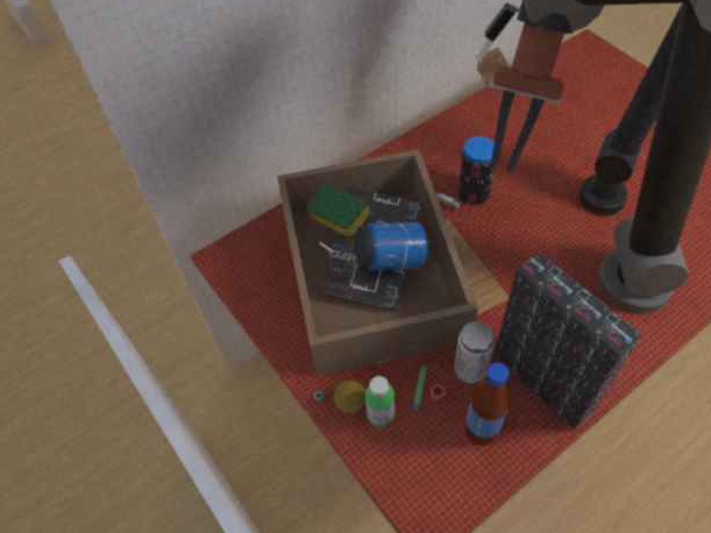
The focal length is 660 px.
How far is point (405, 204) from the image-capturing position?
1.32 meters

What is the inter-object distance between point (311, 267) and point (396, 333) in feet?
0.94

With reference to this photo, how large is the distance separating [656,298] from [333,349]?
0.63 meters

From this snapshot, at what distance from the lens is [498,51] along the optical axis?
4.175 feet

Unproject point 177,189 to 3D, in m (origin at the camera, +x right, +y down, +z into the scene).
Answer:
(-0.380, -0.165, 1.432)

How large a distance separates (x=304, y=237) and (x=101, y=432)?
102.4 cm

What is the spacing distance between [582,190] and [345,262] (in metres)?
0.55

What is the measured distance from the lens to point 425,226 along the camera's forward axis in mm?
1407

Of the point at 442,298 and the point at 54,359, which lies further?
the point at 54,359

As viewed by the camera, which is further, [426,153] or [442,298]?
[426,153]

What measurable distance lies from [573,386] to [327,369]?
435 mm

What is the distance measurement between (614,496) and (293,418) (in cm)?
93.9

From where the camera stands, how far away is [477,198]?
4.639ft

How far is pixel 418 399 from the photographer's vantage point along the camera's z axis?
1.18 meters

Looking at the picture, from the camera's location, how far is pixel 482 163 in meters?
1.33

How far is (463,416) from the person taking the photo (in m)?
1.17

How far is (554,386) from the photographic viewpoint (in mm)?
1106

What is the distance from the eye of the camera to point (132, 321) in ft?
7.22

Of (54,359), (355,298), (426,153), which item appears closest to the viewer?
(355,298)

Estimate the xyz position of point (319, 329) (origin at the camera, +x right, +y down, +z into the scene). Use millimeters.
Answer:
(-69, 123, 1279)

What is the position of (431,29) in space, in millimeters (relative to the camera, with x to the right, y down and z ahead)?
(182, -571, 1582)

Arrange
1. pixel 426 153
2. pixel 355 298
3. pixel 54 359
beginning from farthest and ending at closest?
pixel 54 359 > pixel 426 153 > pixel 355 298
